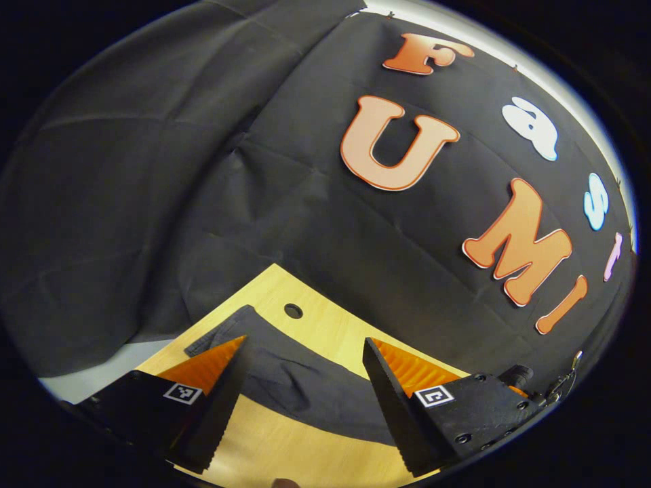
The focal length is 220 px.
Input: Give me the range from the camera to the spot at x=302, y=205. Give it in m. Tell me briefly.
Output: It's about 0.742 m away.
Input: camera-to-spot at x=273, y=260 minus camera-to-spot at x=391, y=189 in m? Tell me briefly.
Output: Roughly 0.229 m farther from the camera.
Input: Depth estimate for the spot at x=442, y=285, please. Give it in m. Tell me briefly.
Output: 0.610 m, roughly.
